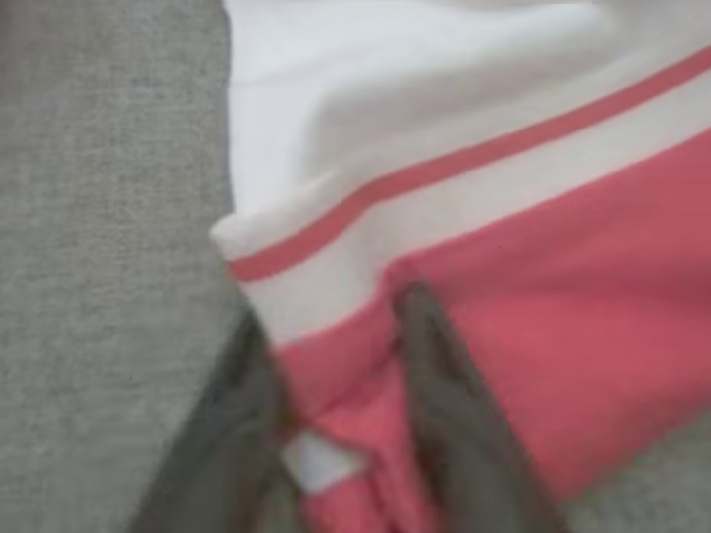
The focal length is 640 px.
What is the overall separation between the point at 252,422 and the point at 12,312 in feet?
0.146

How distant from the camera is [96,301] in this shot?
9.8cm

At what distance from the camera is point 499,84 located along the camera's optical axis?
10.2 centimetres

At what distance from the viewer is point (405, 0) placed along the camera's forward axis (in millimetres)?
111

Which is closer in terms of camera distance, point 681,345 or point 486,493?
point 486,493

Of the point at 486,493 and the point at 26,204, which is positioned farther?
the point at 26,204

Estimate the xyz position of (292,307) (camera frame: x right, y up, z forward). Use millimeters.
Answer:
(-9, -6, 88)

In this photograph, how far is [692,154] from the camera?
106mm

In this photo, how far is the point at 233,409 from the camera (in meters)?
0.080

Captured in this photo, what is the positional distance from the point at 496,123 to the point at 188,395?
0.064 meters

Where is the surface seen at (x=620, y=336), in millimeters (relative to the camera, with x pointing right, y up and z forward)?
(41, -11, 99)

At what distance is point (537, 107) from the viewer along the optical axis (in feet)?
0.341

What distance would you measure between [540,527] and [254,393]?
0.122 feet

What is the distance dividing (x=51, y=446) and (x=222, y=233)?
3.9 cm

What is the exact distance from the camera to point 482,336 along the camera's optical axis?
9.7 centimetres

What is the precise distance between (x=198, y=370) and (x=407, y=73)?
55mm

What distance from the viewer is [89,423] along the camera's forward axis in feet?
0.298

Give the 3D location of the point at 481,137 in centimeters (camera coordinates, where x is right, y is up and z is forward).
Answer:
(2.0, 2.1, 10.3)

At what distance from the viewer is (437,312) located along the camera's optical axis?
0.298 ft

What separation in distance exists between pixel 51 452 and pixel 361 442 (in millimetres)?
44

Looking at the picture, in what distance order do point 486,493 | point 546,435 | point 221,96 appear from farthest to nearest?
1. point 221,96
2. point 546,435
3. point 486,493

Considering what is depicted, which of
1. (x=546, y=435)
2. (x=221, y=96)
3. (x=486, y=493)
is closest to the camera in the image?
(x=486, y=493)
